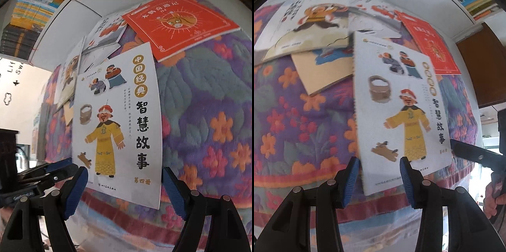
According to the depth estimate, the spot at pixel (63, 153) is 25.9 cm from the camera.
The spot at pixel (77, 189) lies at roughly 7.8 cm from the camera.
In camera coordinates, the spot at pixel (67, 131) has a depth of 25.3 cm.
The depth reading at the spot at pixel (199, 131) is 10.1 cm.
